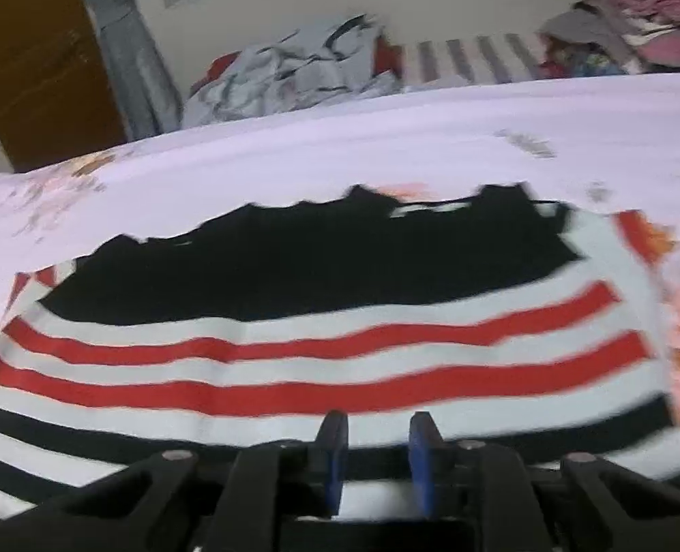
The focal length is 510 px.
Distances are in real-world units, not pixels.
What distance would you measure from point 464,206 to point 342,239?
0.087 meters

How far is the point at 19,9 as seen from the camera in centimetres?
172.9

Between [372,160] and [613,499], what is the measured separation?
0.388 m

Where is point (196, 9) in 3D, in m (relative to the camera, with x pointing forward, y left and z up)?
(1.742, 0.575, 1.045)

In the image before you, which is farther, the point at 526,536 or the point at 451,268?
the point at 451,268

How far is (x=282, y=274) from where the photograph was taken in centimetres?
33.3

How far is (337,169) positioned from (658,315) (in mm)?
287

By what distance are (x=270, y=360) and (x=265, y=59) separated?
4.068 ft

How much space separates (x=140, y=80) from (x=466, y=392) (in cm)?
198.8

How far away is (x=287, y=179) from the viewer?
438 millimetres

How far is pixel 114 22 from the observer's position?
1.671 metres

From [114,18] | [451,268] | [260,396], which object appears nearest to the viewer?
[260,396]

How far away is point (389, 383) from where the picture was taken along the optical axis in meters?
0.228

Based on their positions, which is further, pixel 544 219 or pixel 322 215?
pixel 322 215

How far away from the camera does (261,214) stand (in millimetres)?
402

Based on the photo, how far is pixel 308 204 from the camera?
39.5 centimetres

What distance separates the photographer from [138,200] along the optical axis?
490mm

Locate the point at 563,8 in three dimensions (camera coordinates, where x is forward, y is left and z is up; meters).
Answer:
(1.568, -0.802, 1.011)

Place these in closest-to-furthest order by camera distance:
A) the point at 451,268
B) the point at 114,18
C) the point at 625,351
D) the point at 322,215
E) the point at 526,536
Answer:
the point at 526,536 → the point at 625,351 → the point at 451,268 → the point at 322,215 → the point at 114,18

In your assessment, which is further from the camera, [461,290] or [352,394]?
[461,290]

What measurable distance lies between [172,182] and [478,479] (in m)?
0.481

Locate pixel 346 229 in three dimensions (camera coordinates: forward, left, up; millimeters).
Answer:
(355, -4, 33)

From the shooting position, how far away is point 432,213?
1.110ft
